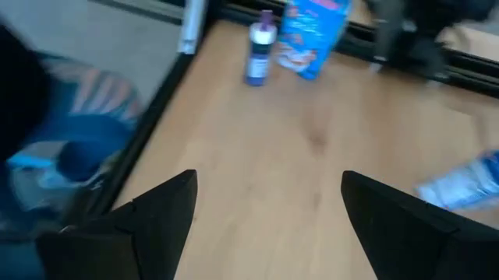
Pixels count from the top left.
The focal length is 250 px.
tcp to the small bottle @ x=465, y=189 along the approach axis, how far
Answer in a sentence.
Only counting the approach direction, the small bottle @ x=465, y=189 is forward of the fingertip plane by 14.1 cm.
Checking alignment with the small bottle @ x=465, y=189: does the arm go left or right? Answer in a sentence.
From the hand's current position, the small bottle @ x=465, y=189 is to the right.
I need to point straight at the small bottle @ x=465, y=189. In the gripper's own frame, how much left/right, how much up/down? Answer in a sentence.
In the gripper's frame, pointing the fingers straight at the small bottle @ x=465, y=189 calls for a shift of 22.6 cm to the right and 9.2 cm down.
